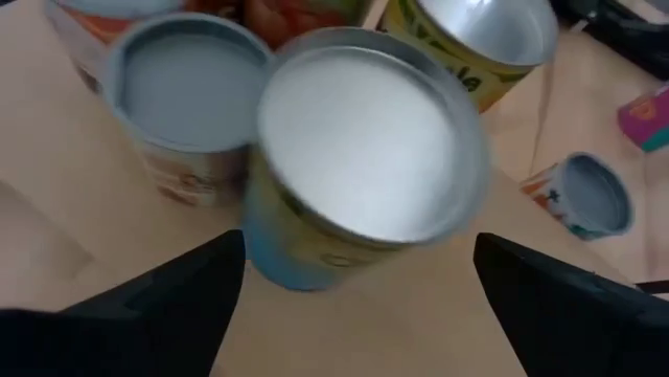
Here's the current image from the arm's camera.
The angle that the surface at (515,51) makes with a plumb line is 89 deg.
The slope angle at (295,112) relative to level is 1 deg.
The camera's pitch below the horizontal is 60 deg.
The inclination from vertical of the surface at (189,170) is 0 deg.
